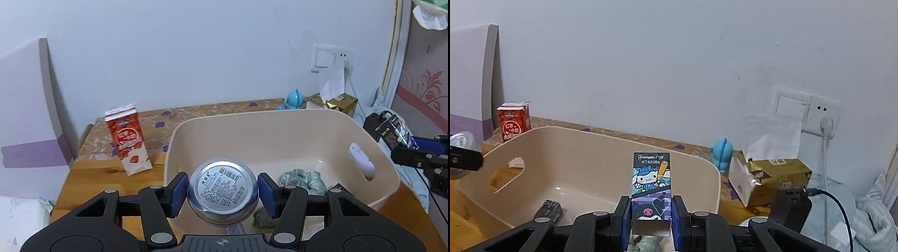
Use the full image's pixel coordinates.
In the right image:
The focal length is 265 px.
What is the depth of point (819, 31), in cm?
44.3
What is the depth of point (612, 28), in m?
0.569
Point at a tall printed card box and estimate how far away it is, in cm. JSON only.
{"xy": [651, 188], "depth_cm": 13.4}
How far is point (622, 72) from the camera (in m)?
0.607
